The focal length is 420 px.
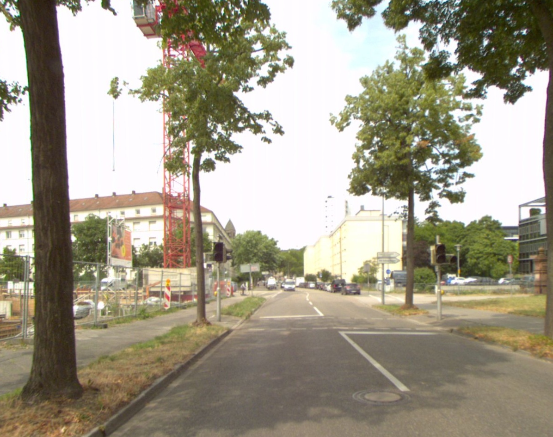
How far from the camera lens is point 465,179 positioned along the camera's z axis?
21.6 metres

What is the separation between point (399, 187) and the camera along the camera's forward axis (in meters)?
19.7

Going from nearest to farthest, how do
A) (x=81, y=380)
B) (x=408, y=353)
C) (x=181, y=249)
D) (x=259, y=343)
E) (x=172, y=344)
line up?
(x=81, y=380)
(x=408, y=353)
(x=172, y=344)
(x=259, y=343)
(x=181, y=249)

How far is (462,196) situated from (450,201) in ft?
3.21

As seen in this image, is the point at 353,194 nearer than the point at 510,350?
No

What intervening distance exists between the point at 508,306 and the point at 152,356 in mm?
17039

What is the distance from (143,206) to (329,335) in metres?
74.3

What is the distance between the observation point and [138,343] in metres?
10.4

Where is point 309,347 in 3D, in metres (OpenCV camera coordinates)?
(0.80, 3.17, 9.99)

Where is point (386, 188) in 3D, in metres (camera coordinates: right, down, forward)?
(5.21, -1.33, 20.39)

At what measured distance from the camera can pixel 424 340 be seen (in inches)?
432

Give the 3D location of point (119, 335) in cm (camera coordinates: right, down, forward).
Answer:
(-451, 338, 1182)

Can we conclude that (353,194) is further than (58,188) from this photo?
Yes

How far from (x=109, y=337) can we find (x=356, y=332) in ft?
23.6

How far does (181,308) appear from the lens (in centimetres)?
2245

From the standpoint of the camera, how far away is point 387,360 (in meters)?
8.01

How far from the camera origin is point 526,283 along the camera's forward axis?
128ft

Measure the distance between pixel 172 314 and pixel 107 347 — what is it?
10.0 meters

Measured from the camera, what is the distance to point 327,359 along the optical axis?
8.26 m

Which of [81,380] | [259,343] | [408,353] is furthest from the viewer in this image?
[259,343]

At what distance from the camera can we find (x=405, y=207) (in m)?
20.4

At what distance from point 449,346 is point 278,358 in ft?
14.3
